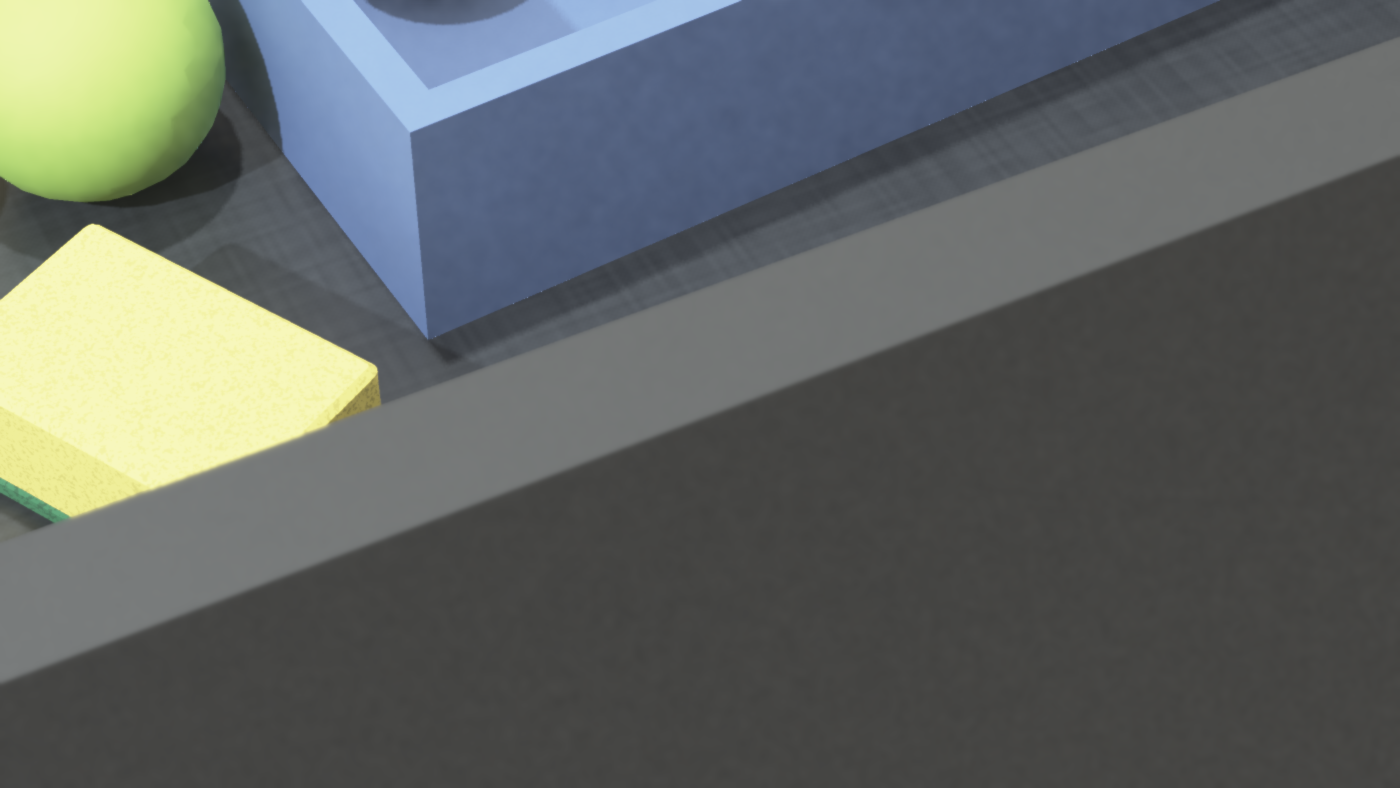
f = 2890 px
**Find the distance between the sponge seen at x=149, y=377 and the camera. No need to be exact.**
0.71 m

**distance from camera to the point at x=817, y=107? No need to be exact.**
0.80 m

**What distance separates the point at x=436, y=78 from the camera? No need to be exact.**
0.85 m

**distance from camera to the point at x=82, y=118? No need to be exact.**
0.77 m

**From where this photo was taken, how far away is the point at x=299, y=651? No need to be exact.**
0.35 m

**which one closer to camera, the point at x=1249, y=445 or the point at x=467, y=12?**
the point at x=1249, y=445

